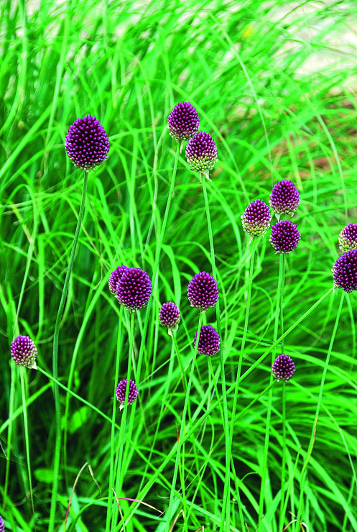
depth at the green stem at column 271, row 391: 69.4cm
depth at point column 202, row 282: 64.2cm
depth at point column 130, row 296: 62.4cm
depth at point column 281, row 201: 69.4cm
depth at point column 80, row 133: 64.7cm
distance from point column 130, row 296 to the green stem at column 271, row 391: 14.7cm
